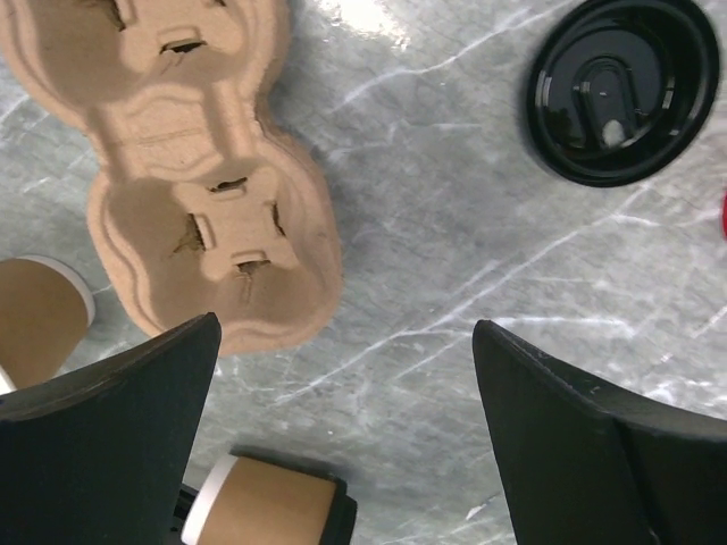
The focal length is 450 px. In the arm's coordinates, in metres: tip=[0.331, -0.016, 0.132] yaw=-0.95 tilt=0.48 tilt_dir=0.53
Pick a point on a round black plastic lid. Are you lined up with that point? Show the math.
Round black plastic lid: pixel (625, 82)
Where the gripper would land: (344, 263)
Gap right in the image ≈ 0.142 m
Gap up in the image ≈ 0.078 m
Image right, in the arm's axes = (cos(yaw), sin(yaw)) = (cos(-0.95), sin(-0.95)) = (0.582, -0.813)
Image up, in the arm's axes = (-sin(yaw), cos(yaw)) = (0.813, 0.582)
Move = gap right × image right + gap up × image up = 0.142 × (0.582, -0.813) + 0.078 × (0.813, 0.582) = (0.146, -0.070) m
Goal = tip + move = (0.331, -0.016) + (0.146, -0.070) = (0.477, -0.086) m
Length of the move = √(0.146² + (-0.070)²) = 0.162 m
Lined up (within 0.02 m)? 0.162 ≥ 0.02, so no
